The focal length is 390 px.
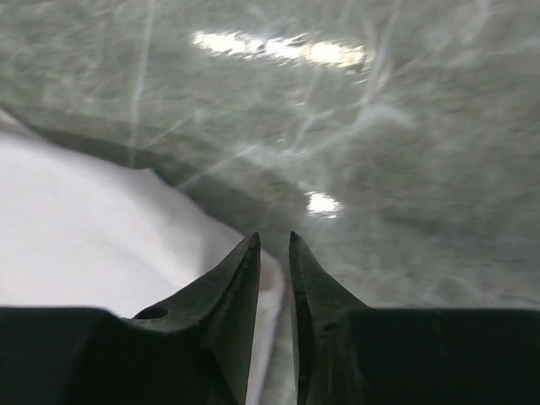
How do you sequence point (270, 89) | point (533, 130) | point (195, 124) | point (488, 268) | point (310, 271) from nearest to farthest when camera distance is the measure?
point (310, 271), point (533, 130), point (488, 268), point (270, 89), point (195, 124)

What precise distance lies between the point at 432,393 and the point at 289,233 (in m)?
0.16

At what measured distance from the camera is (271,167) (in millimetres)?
184

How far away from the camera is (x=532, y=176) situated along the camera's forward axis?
0.13 meters

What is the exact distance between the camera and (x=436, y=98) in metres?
0.14

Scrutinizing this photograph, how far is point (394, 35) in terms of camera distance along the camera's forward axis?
0.460 ft

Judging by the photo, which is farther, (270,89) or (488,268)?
(270,89)

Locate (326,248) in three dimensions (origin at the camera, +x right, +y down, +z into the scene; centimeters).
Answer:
(2.7, 2.2, 18.3)

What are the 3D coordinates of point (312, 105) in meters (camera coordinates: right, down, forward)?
(0.019, -0.042, 0.164)

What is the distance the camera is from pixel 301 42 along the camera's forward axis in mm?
158

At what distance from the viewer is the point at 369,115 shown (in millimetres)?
154

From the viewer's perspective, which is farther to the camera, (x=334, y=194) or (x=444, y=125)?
(x=334, y=194)

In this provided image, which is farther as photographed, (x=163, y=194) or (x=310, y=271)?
(x=163, y=194)

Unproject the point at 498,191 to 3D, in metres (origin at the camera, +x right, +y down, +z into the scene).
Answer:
(0.086, -0.004, 0.139)

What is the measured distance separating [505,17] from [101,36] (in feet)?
0.64

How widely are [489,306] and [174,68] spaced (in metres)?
0.18

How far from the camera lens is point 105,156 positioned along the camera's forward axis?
0.783 feet

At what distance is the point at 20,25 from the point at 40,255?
0.479 ft

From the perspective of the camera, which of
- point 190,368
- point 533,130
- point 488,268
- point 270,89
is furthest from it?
point 270,89

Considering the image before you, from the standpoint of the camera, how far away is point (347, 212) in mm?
172

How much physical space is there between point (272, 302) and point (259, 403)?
0.08 metres

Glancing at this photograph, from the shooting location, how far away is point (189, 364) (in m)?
0.06

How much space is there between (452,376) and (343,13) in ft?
0.48
